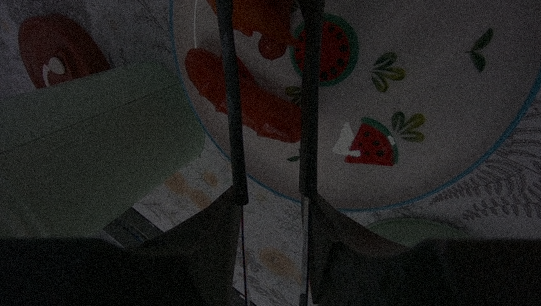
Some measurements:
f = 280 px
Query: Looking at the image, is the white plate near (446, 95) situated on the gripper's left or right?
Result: right
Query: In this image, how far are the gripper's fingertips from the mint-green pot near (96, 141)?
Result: 11.2 cm
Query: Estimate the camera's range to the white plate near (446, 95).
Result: 14.6 cm
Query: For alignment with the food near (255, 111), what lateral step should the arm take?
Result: 1.0 cm left
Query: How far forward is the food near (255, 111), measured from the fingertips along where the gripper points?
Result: 5.2 cm
